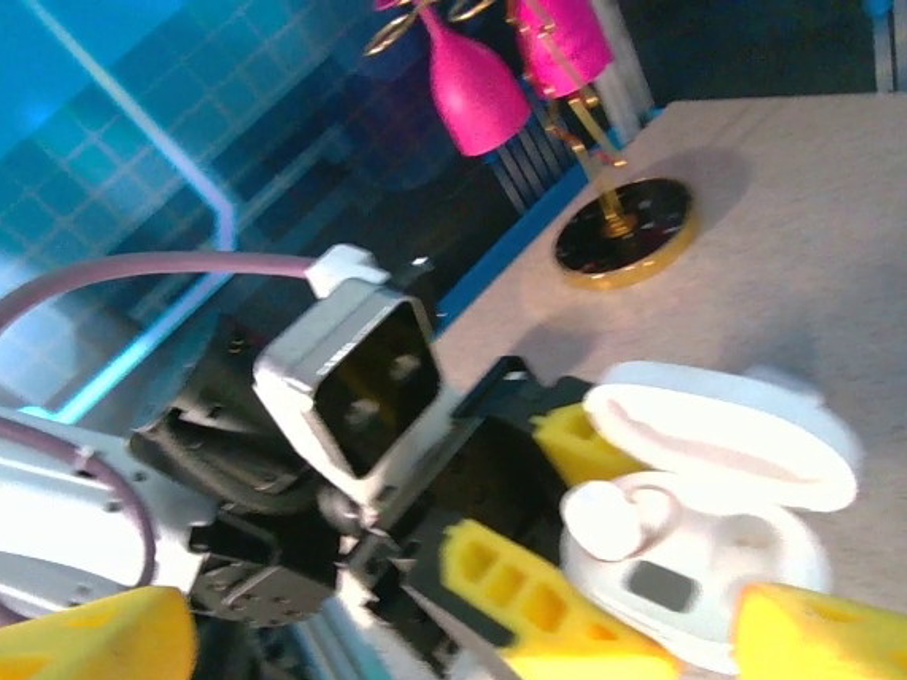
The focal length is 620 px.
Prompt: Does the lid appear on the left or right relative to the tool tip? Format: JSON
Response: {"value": "right"}

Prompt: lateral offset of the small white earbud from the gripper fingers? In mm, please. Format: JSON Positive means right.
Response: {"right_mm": 34}

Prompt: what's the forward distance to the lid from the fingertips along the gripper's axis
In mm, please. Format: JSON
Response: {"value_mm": 44}

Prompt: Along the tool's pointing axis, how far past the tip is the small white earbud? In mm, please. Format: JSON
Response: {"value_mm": 51}

